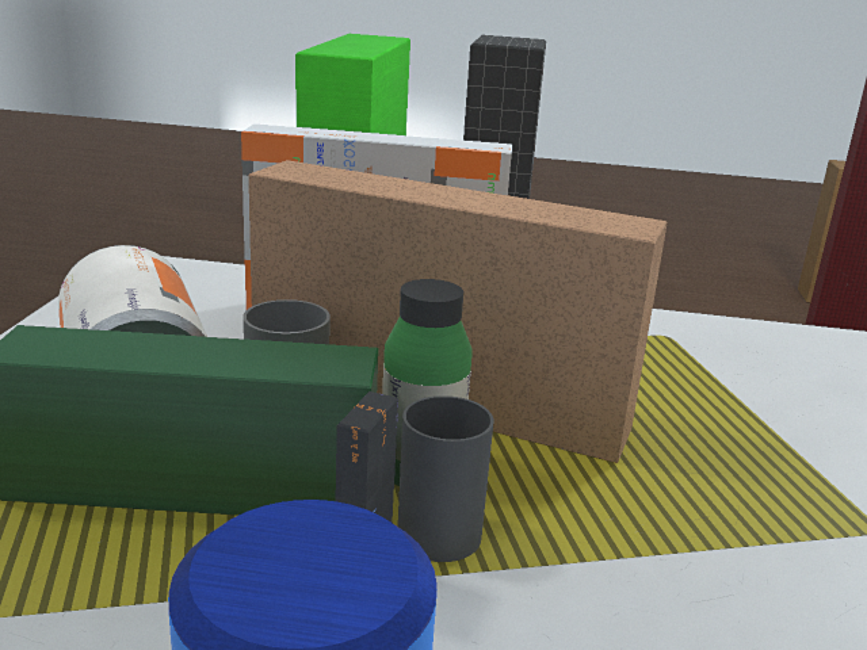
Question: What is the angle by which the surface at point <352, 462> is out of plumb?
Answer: 0°

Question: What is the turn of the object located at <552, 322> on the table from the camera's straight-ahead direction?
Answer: 69°

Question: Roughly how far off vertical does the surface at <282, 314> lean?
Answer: 1°

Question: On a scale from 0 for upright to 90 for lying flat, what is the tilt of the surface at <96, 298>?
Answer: 62°

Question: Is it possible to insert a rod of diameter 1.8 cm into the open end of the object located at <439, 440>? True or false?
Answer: true

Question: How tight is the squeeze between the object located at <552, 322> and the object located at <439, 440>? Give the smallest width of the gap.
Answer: 8.0 cm

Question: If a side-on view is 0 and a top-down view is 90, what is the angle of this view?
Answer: 23°

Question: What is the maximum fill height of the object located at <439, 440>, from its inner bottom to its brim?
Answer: 6.0 cm

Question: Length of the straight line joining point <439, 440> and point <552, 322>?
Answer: 12.0 cm

